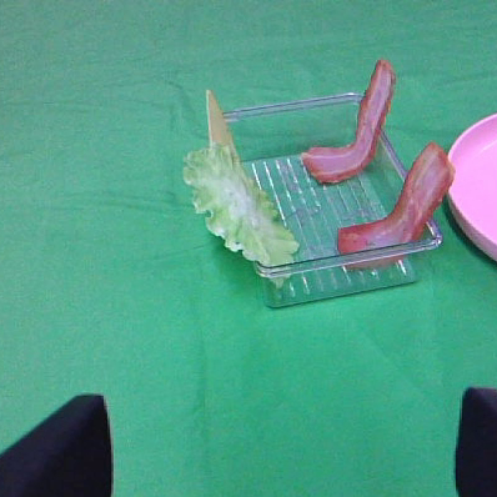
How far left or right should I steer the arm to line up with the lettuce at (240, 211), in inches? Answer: 0.9in to the left
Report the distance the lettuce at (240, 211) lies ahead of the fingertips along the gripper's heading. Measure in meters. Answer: roughly 0.316m
